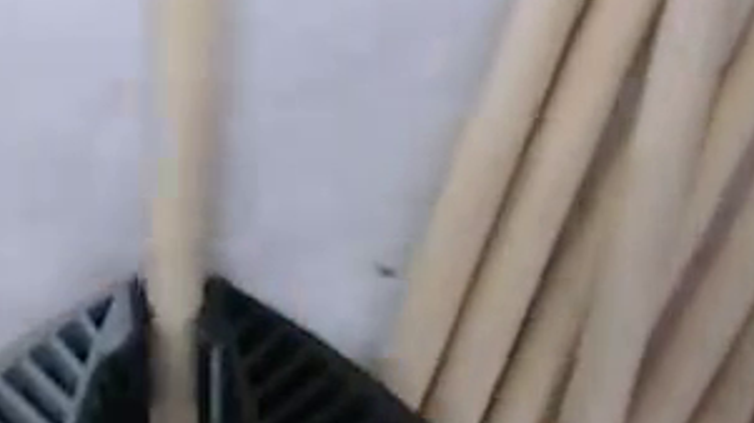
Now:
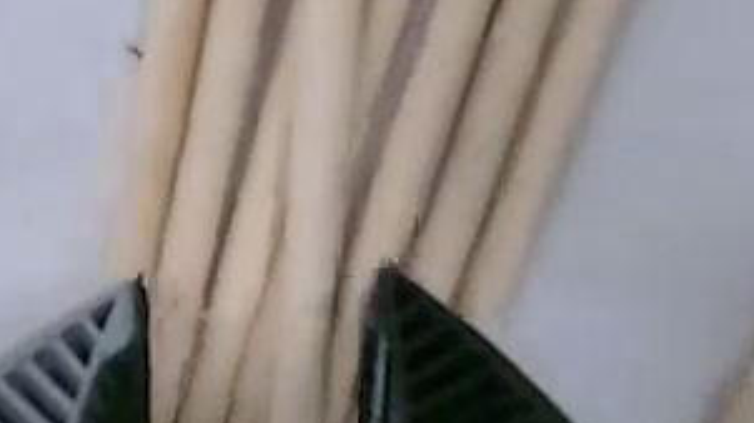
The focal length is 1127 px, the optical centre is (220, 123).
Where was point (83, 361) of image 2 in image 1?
on the gripper
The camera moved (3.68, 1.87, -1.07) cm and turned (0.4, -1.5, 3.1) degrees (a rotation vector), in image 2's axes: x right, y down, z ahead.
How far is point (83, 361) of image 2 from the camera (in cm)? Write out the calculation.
Same point in image 1: it moves with the camera, so can't triangulate
Depth ~ 11.7 cm
